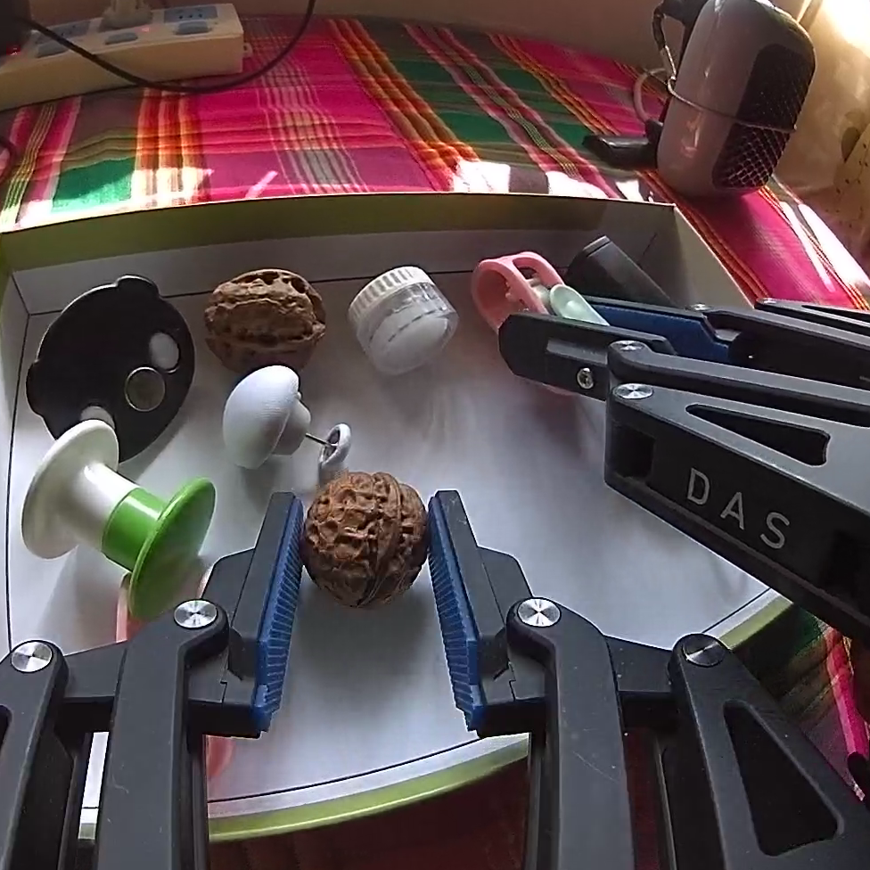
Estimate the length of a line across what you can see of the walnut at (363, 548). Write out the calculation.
True size ≈ 2.9 cm
Edges: (357, 606), (373, 473)
Size in pixels = √((373 − 357)² + (606 − 473)²) = 134 px
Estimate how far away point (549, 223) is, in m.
0.182
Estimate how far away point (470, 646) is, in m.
0.073
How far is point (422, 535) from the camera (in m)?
0.113
